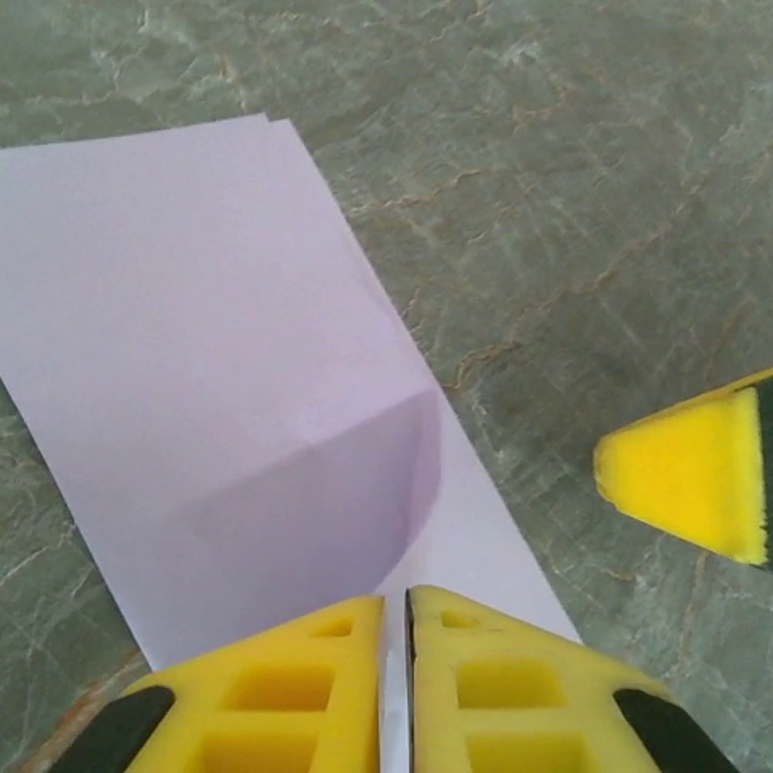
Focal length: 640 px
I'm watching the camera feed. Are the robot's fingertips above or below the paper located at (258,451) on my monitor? Below.
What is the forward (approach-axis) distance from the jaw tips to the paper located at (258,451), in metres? Around 0.061 metres.
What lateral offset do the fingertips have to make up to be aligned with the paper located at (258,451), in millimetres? Left by 33 millimetres.
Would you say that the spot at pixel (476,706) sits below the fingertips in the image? Yes.
